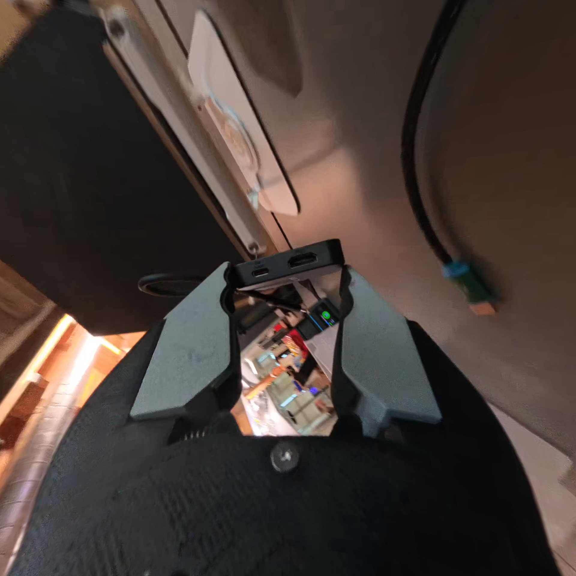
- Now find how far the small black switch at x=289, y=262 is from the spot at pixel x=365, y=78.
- Approximately 4.7 inches
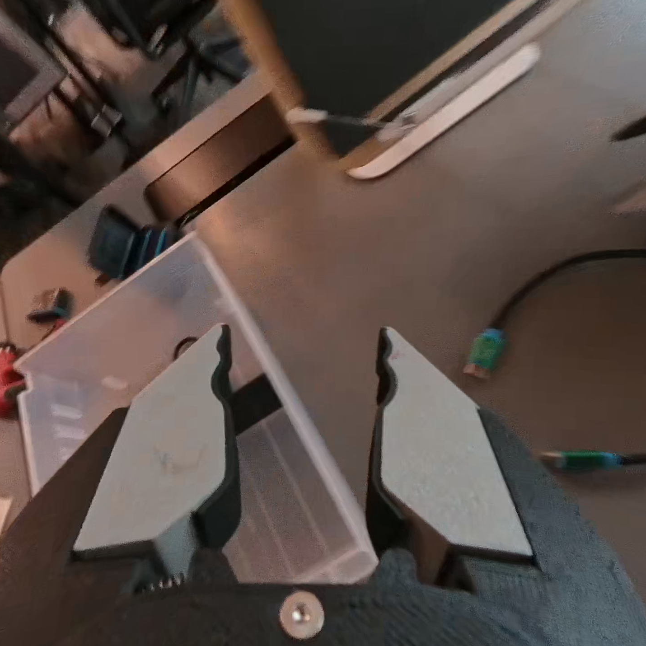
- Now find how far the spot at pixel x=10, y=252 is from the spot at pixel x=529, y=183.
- Approximately 92.9 inches
